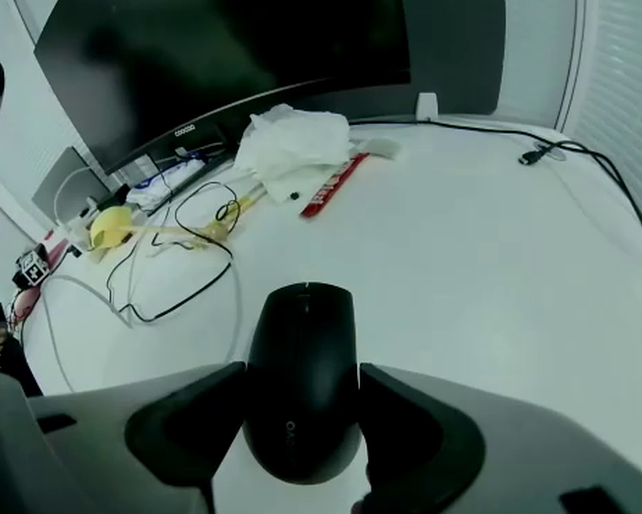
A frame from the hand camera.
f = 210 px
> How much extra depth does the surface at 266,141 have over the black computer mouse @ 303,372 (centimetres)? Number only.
16.4
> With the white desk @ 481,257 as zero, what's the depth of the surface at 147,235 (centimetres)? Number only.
13.1
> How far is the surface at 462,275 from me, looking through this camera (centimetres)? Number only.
16.0
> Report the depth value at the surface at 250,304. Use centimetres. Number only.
17.9
